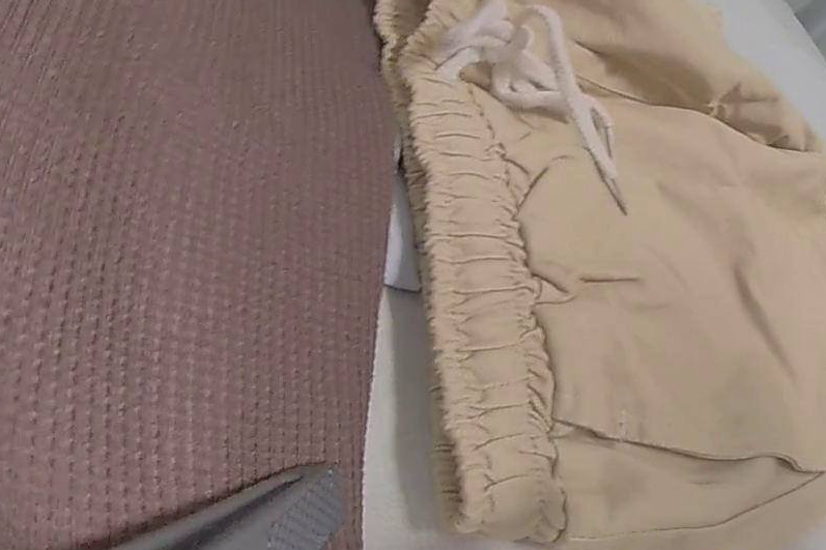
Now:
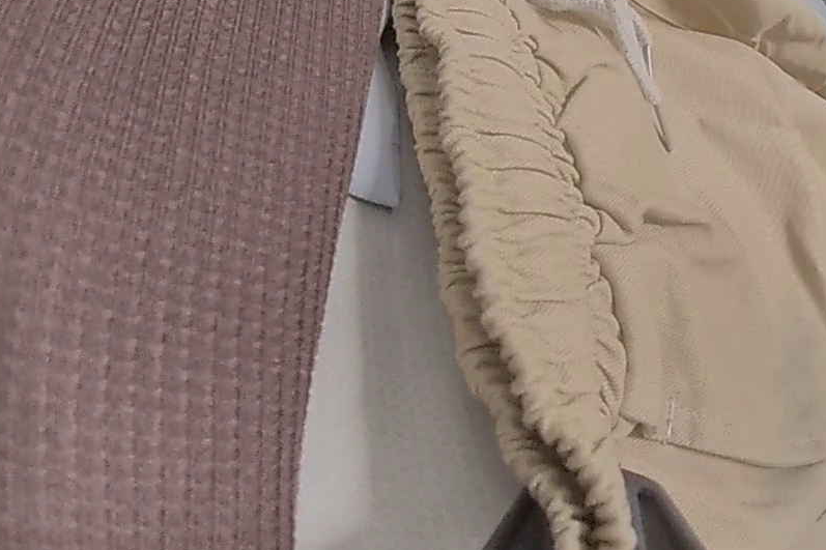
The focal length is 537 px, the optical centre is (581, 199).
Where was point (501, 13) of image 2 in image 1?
[477, 128]
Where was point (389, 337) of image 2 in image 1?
[415, 383]
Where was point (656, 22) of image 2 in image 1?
[618, 101]
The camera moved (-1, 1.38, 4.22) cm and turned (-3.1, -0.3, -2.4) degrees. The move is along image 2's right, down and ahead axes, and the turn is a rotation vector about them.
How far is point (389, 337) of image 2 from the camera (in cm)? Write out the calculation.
In image 1: (415, 383)
Lens distortion: too large to triangulate
Depth by eye ≈ 8.6 cm
